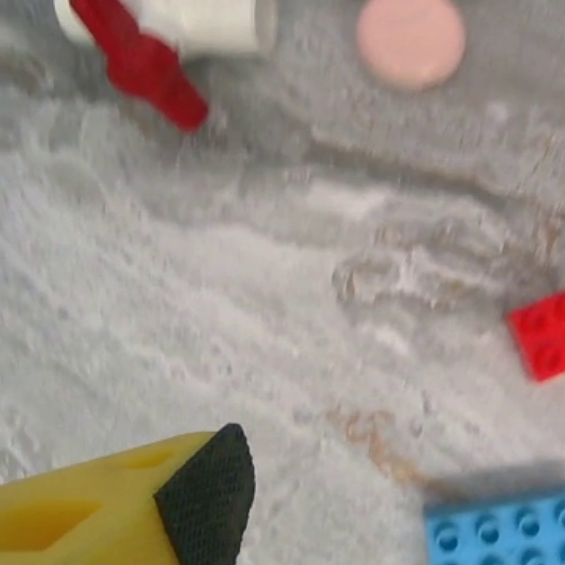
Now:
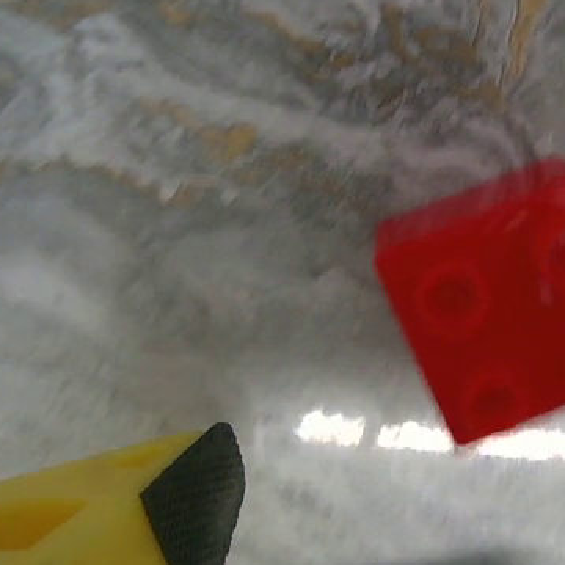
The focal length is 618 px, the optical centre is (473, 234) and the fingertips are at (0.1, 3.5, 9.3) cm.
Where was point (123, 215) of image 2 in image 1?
[417, 311]
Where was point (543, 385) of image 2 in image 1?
out of view
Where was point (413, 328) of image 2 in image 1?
[524, 335]
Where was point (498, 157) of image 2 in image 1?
[543, 291]
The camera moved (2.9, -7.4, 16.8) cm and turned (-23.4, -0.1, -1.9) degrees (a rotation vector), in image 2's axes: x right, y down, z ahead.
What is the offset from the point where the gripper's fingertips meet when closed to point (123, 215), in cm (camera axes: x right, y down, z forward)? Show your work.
Match in image 1: (417, 311)
Lens distortion: small
With the camera's turn undone = (417, 311) rotated by (23.4, 0.1, 1.9) degrees = (418, 51)
Shift in x = 418 - 123 = 295 px
Pixels from centre = 418 - 473 = -55 px
Depth = (focal length · move right - pixels from centre · move ahead) / shift = (618 · 2.9 - (-55) · 16.8) / 295 = (1792.2 - (-924)) / 295 = 2716.2 / 295 = 9.2 cm
Right of the camera = (x - centre x) · depth / focal length = (123 - 473) · 9.2 / 618 = -5.2 cm
Down from the camera = (y - centre y) · depth / focal length = (215 - 234) · 9.2 / 618 = -0.3 cm
From the fingertips = (right, down, depth) - fingertips = (-5.2, -0.3, 9.2) - (0.1, 3.5, 9.3) = (-5.3, -3.8, -0.1) cm
Between the fingers? no
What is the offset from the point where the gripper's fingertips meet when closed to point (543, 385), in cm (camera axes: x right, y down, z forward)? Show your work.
Match in image 1: out of view, so can't triangulate
Depth by eye ≈ 8.6 cm
Right of the camera = (x - centre x) · depth / focal length = (543 - 473) · 8.6 / 618 = 1.0 cm
Down from the camera = (y - centre y) · depth / focal length = (385 - 234) · 8.6 / 618 = 2.1 cm
From the fingertips = (right, down, depth) - fingertips = (1.0, 2.1, 8.6) - (0.1, 3.5, 9.3) = (0.9, -1.4, -0.7) cm
Between the fingers? maybe
